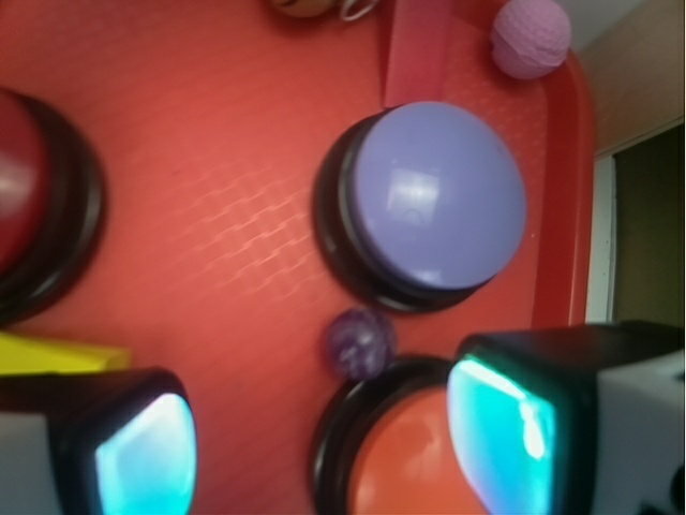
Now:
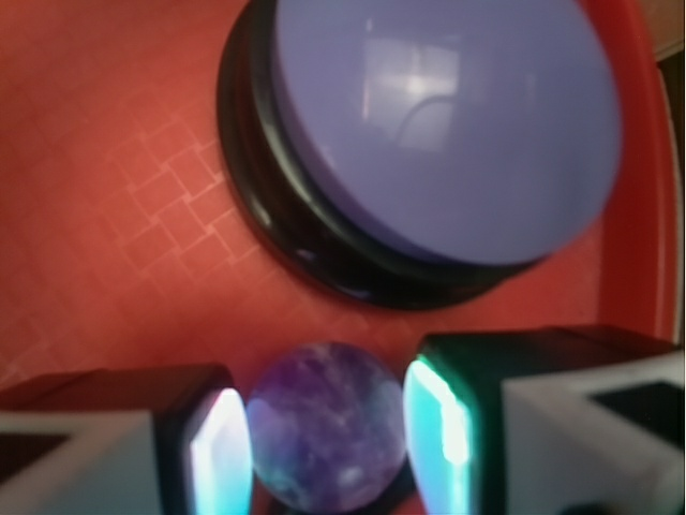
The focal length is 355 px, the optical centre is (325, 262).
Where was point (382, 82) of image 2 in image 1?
[398, 190]
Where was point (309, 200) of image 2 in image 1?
[358, 248]
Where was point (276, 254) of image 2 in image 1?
[331, 275]
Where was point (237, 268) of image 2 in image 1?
[308, 281]
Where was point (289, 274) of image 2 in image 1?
[338, 287]
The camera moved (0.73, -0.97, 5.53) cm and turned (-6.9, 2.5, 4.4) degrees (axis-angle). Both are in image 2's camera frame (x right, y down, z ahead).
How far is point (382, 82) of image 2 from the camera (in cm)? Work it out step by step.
Match in image 1: (398, 190)
Lens distortion: small
With the camera's turn undone = (398, 190) rotated by (6.9, -2.5, -4.4) degrees = (377, 140)
Disparity in y = 140 − 82 = 58 px
Pixels from centre = 140 − 262 = -122 px
Depth = (focal length × move down − pixels from centre × move ahead) ÷ disparity = (355 × (-0.97) − (-122) × 5.53) ÷ 58 = (-344.35 − (-674.66)) ÷ 58 = 330.31 ÷ 58 = 5.7 cm
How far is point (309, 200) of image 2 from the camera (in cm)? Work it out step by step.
Match in image 1: (358, 248)
Lens distortion: small
With the camera's turn undone = (358, 248) rotated by (6.9, -2.5, -4.4) degrees = (340, 203)
Disparity in x = 340 − 309 = 31 px
Pixels from centre = 340 − 325 = 15 px
Depth = (focal length × move right − pixels from centre × move ahead) ÷ disparity = (355 × 0.73 − 15 × 5.53) ÷ 31 = (259.15 − 82.95) ÷ 31 = 176.2 ÷ 31 = 5.7 cm
